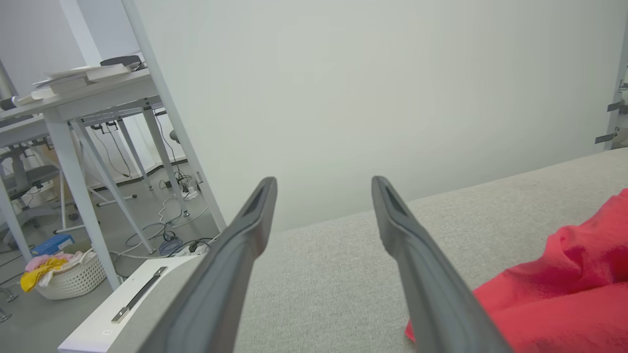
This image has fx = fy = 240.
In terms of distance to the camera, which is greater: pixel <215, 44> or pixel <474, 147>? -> pixel <474, 147>
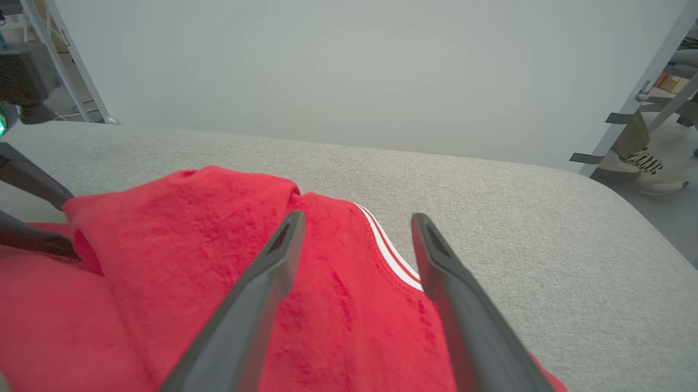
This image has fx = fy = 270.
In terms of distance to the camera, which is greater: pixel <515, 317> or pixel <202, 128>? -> pixel <202, 128>
